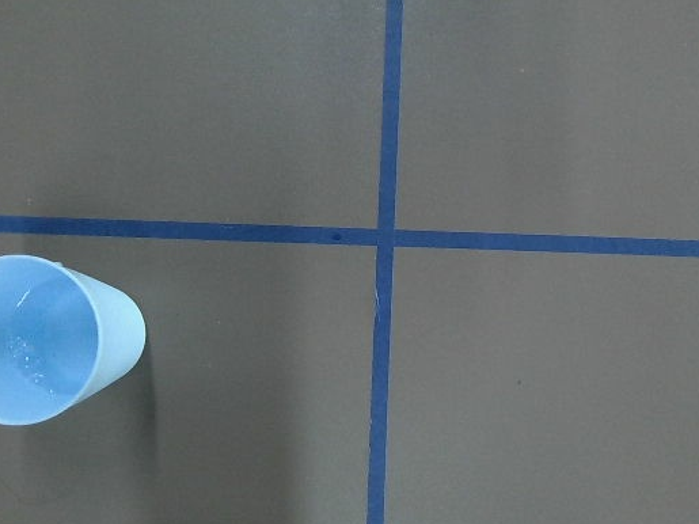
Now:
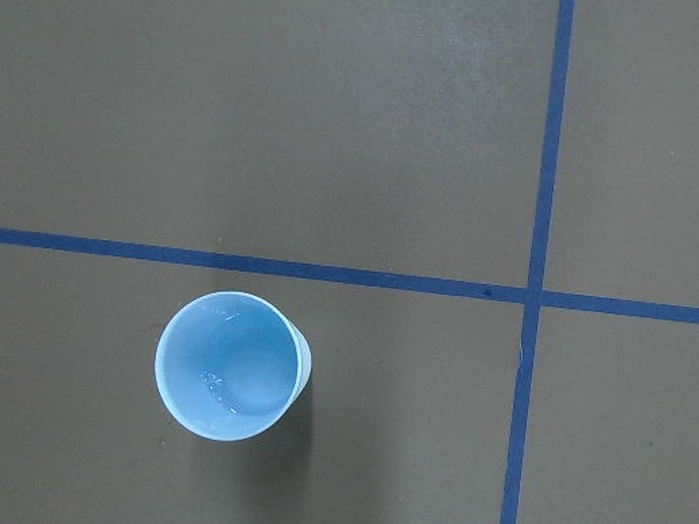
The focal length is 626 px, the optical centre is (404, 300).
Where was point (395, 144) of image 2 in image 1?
[220, 79]
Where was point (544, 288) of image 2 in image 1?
[397, 227]
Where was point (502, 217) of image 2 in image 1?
[346, 153]
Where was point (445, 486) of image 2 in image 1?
[307, 448]
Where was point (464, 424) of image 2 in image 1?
[322, 380]
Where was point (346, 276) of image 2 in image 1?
[178, 231]
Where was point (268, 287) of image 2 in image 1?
[88, 250]
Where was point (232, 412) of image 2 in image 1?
[50, 392]
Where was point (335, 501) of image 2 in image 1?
[189, 477]
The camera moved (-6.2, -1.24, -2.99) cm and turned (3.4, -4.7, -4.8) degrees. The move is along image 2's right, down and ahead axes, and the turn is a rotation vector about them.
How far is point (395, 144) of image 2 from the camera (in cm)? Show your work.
Match in image 1: (220, 79)
Lens distortion: small
Without the rotation = (220, 79) rotated by (-3.4, 4.7, 4.8) degrees = (294, 112)
Parallax in x = 294 - 395 = -101 px
Pixels from centre = 294 - 404 = -110 px
Depth = (focal length * move right - pixels from centre * move ahead) / parallax = (626 * (-6.2) - (-110) * (-2.99)) / (-101) = (-3881.2 - 328.9) / (-101) = -4210.1 / (-101) = 41.7 cm
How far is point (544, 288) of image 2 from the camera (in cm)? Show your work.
Match in image 1: (397, 227)
Lens distortion: small
Without the rotation = (397, 227) rotated by (-3.4, 4.7, 4.8) degrees = (453, 266)
Parallax in x = 453 - 544 = -91 px
Pixels from centre = 453 - 404 = 49 px
Depth = (focal length * move right - pixels from centre * move ahead) / parallax = (626 * (-6.2) - 49 * (-2.99)) / (-91) = (-3881.2 - (-146.51)) / (-91) = -3734.69 / (-91) = 41.0 cm
